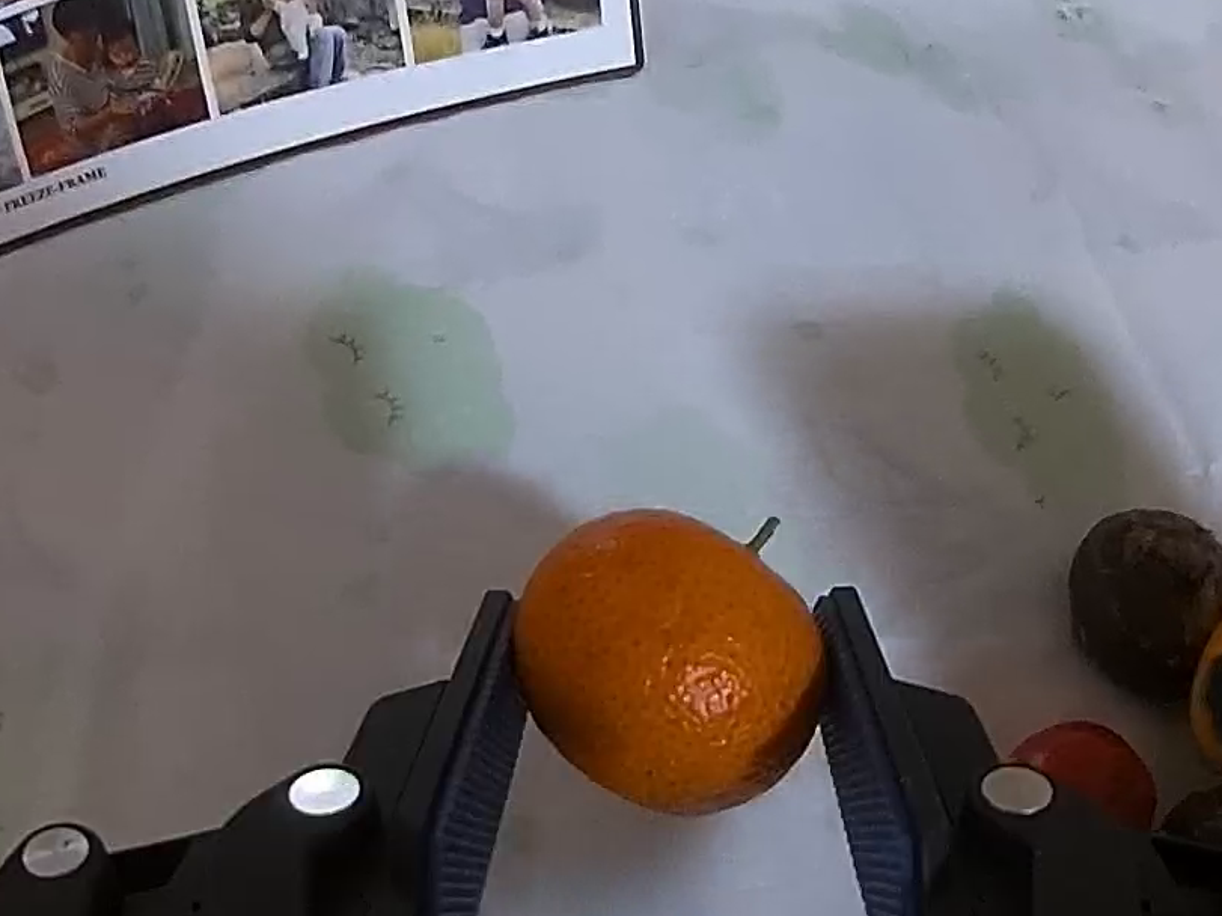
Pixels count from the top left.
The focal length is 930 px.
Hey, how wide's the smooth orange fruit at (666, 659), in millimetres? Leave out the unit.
38
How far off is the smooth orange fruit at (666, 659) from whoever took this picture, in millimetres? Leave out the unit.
97
